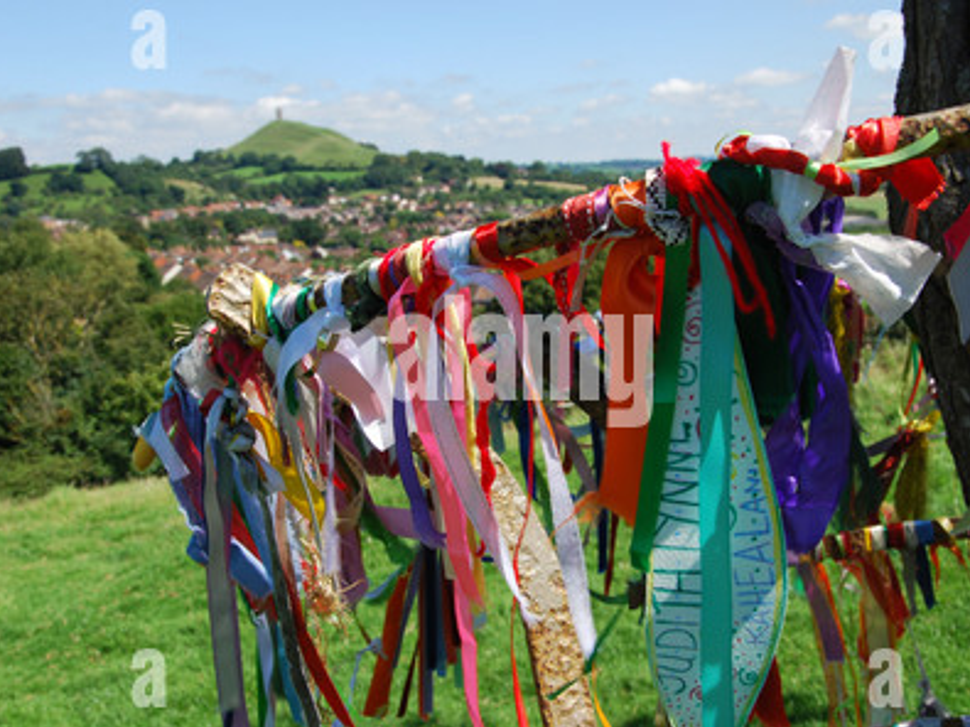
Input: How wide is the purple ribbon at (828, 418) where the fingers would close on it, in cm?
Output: ~5.1 cm.
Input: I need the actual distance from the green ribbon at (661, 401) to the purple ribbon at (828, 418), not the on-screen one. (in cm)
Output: ~14.1 cm.
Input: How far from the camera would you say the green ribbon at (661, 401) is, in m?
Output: ~1.124 m.
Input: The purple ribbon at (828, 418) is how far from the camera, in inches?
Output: ~45.5 in.
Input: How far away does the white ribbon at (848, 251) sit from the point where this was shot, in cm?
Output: ~106.0 cm.
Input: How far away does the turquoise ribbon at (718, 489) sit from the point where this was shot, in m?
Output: ~1.093 m.
